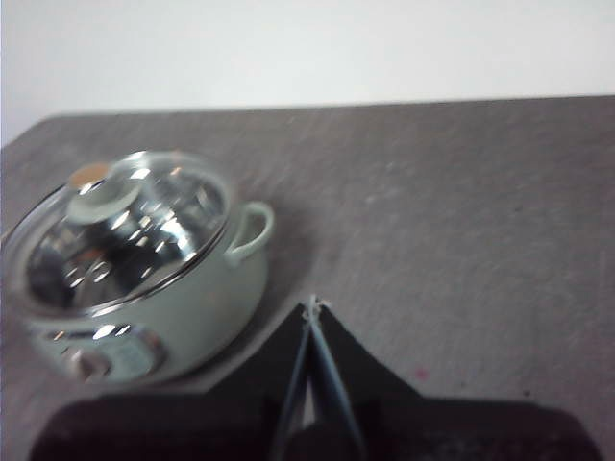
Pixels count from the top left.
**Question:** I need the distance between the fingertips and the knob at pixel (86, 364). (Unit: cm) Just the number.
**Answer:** 32.1

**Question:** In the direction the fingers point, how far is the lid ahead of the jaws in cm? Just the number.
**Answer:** 35.8

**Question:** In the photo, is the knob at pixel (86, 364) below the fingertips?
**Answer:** yes

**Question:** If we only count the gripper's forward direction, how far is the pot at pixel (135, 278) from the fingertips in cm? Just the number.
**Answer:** 35.1

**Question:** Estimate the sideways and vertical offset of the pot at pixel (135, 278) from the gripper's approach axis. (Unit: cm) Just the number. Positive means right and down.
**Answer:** (-21.4, 17.1)

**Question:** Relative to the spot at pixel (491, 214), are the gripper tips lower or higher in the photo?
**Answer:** lower

